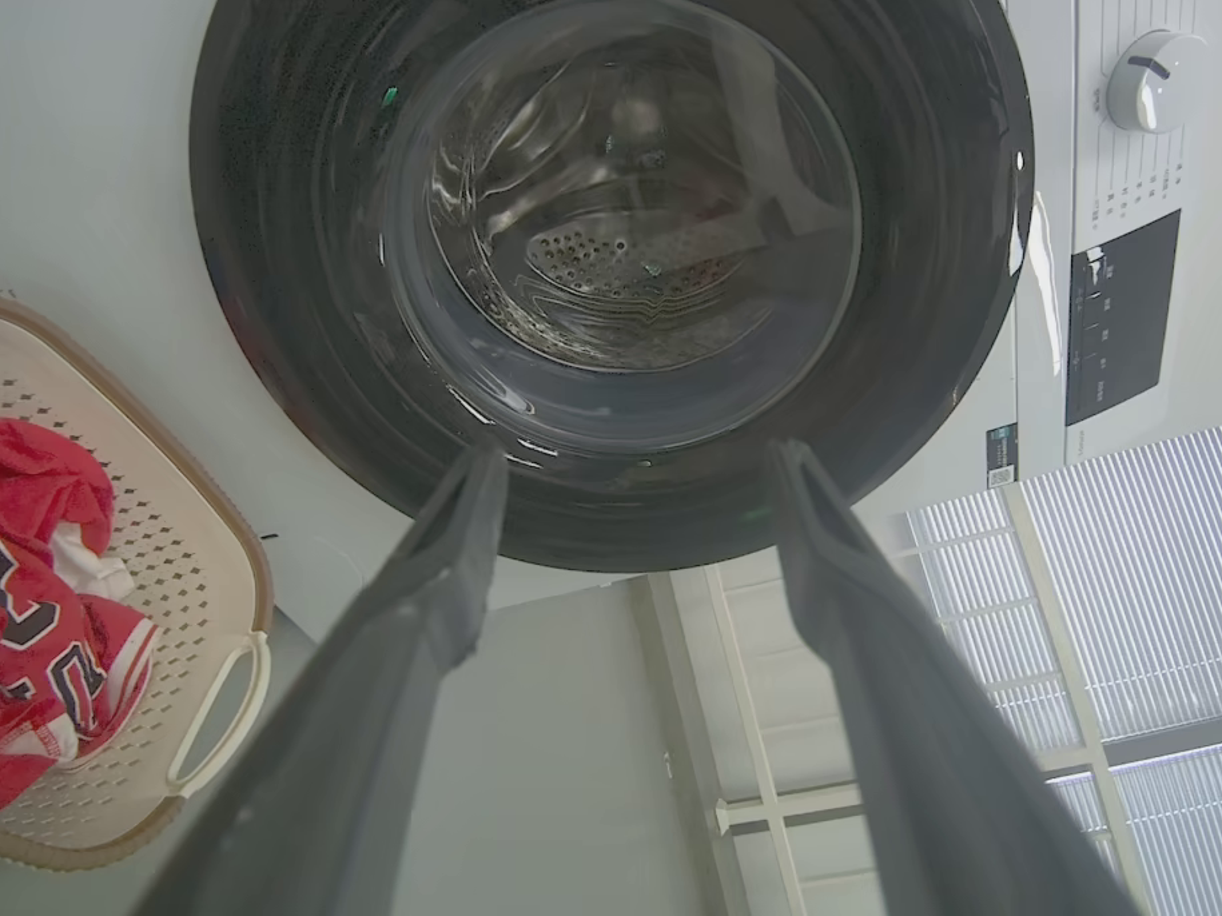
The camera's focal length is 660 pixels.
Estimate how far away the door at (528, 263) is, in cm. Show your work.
Actual span ≈ 49.4 cm
Edge pixels: (206, 263), (1019, 263)
Span in the image = 1019 - 206 = 813 px
Distance from the camera = focal length × actual span / span in the image = 660 × 49.4 / 813 = 40.1 cm
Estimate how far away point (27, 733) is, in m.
0.354
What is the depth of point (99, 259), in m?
0.426
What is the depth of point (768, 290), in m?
0.475
